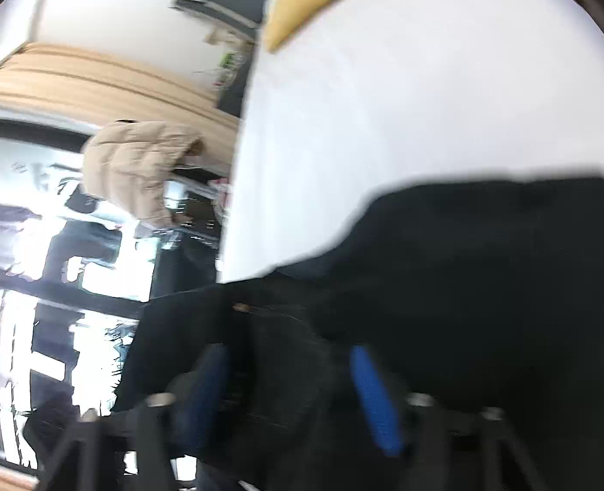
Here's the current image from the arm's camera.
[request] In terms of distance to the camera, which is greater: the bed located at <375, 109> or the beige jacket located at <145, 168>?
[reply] beige jacket
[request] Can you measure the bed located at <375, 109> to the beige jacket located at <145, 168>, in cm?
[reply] 118
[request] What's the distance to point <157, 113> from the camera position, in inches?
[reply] 55
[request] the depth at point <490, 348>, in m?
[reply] 0.11
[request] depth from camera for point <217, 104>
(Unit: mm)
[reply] 1729
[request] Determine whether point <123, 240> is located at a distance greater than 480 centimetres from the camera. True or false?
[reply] False.
